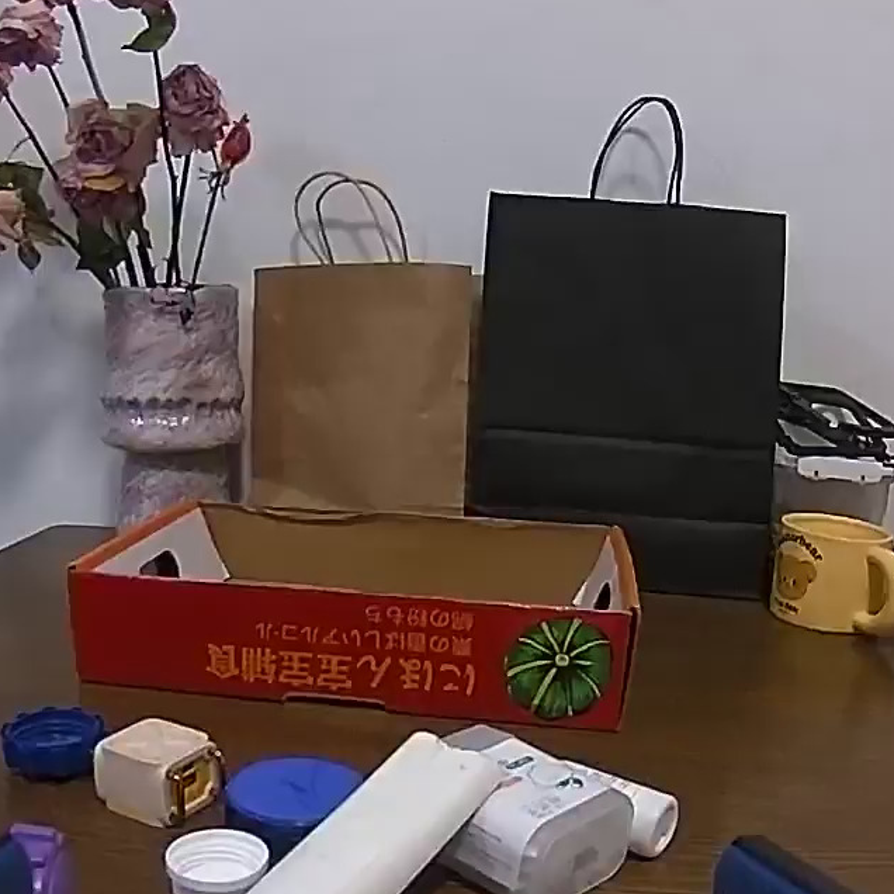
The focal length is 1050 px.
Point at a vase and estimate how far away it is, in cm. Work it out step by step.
Position in the image: (175, 345)
Opposite edges: (103, 408), (242, 406)
Size in the image = sqrt((242 - 103)**2 + (408 - 406)**2) = 139 px
Actual size ~ 12.7 cm
Depth = focal length * actual size / size in the image = 1050 * 12.7 / 139 = 95.9 cm
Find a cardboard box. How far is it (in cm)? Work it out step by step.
Position in the image: (401, 612)
Opposite edges: (69, 591), (636, 631)
Size in the image = sqrt((636 - 69)**2 + (631 - 591)**2) = 568 px
Actual size ~ 33.0 cm
Depth = focal length * actual size / size in the image = 1050 * 33.0 / 568 = 61.0 cm
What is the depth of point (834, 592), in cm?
76.7
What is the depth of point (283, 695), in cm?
60.5
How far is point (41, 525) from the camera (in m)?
1.100
